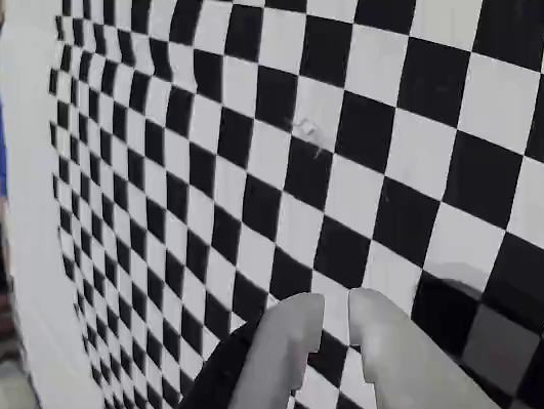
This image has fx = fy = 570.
(1) What depth would a depth sensor at the camera report for the point at (436, 93), in centimeters?
Solution: 13.9
(2) Guess how far the point at (471, 208) is from the lens. Measure in centimeters.
Solution: 13.7
(3) checking depth order, the point at (318, 75) or the point at (127, 292) nearer the camera?
Solution: point at (318, 75)
(4) What's the distance from my viewpoint to the point at (329, 341), in centimeters?
Solution: 18.9
